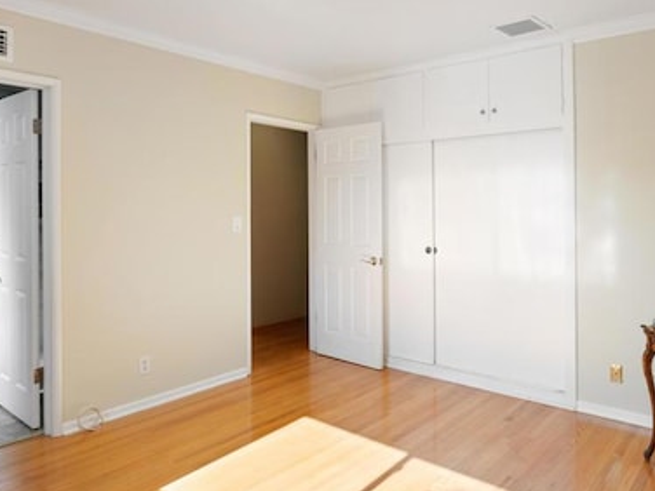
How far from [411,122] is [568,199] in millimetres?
1453

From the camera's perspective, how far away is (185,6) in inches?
121

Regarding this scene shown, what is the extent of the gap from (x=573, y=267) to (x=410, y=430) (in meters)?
1.51

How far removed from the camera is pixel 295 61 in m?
4.14

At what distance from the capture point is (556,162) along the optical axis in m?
3.37

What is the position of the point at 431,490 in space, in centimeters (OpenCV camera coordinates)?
(51, 118, 249)

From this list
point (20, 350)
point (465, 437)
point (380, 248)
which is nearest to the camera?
point (465, 437)

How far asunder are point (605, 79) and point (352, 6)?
1671 mm

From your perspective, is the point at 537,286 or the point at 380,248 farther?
the point at 380,248

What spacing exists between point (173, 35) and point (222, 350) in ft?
7.62

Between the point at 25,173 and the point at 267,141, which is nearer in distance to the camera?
the point at 25,173

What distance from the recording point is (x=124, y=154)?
3.55m

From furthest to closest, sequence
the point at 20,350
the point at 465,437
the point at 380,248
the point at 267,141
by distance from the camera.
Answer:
the point at 267,141, the point at 380,248, the point at 20,350, the point at 465,437

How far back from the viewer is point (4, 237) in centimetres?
375

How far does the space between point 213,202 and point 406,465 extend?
7.80ft

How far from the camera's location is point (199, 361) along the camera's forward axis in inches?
159

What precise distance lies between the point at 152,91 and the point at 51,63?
0.62m

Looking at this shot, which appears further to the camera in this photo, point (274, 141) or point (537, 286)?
point (274, 141)

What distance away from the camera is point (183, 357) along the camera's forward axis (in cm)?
392

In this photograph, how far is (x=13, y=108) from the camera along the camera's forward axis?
3554 millimetres

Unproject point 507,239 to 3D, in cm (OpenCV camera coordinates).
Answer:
(133, -5, 366)

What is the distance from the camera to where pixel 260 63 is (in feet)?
13.8

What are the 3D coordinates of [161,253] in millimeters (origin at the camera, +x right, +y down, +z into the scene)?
(-1134, 49, 3772)
